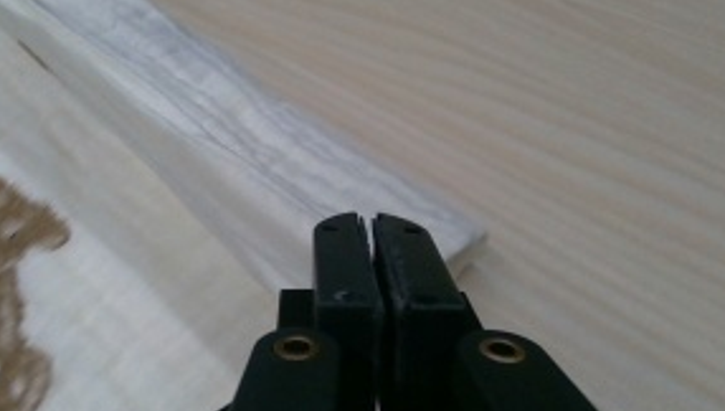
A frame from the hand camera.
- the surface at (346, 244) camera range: 95 millimeters
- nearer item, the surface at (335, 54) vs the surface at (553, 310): the surface at (553, 310)
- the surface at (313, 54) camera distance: 227 millimeters
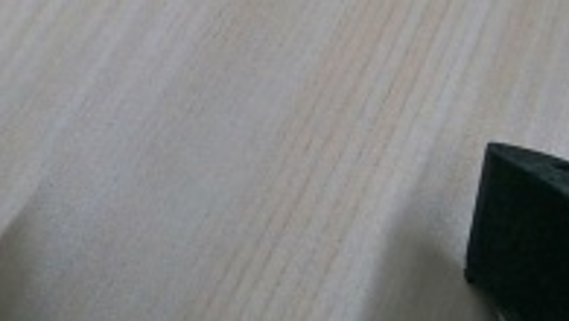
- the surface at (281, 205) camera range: 111 millimeters
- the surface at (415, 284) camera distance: 108 millimeters
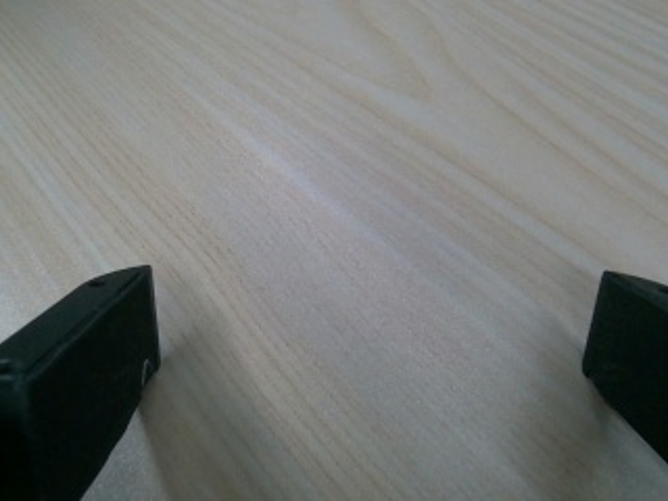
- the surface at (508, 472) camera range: 88 millimeters
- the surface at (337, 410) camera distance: 93 millimeters
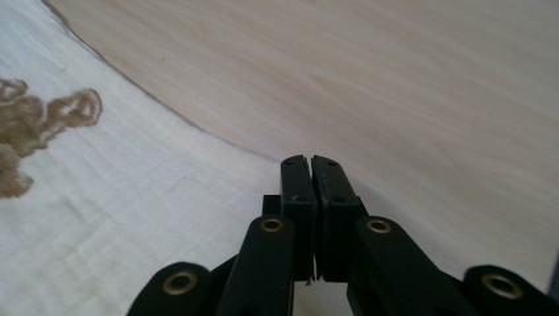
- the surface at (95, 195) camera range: 132 millimeters
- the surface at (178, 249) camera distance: 120 millimeters
